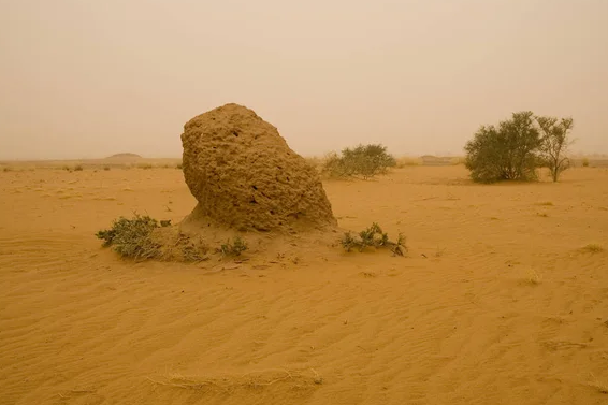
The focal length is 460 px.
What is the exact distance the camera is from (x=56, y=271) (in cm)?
583

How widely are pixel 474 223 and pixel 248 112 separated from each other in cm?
502

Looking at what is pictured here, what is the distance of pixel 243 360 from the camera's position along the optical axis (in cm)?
340

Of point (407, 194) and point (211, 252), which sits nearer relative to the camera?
point (211, 252)

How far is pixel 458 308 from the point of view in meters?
4.38

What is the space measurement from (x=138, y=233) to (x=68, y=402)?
374cm

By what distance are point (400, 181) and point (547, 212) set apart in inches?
407

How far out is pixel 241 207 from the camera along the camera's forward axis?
6.03 metres

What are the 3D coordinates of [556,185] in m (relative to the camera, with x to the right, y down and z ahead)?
(9.17, -0.62, 16.42)

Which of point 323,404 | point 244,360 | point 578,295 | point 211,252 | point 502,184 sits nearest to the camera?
point 323,404

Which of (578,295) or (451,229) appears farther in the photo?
(451,229)

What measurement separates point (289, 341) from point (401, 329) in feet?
3.24

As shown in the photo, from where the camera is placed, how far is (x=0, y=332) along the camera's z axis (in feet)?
13.0

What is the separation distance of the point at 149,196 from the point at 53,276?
28.3 ft

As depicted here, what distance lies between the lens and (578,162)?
35529 mm

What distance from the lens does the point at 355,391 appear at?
296 centimetres

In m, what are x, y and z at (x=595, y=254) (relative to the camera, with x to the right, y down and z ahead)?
(4.09, 0.72, 6.35)

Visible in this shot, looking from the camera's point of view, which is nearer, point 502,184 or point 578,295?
point 578,295

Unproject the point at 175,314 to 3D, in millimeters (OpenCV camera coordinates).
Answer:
(-1205, 1049, 4311)

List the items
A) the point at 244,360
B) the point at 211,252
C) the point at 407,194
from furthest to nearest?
the point at 407,194
the point at 211,252
the point at 244,360

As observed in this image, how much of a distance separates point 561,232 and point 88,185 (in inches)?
628

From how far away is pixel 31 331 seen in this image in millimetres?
3971

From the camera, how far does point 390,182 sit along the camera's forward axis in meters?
19.2
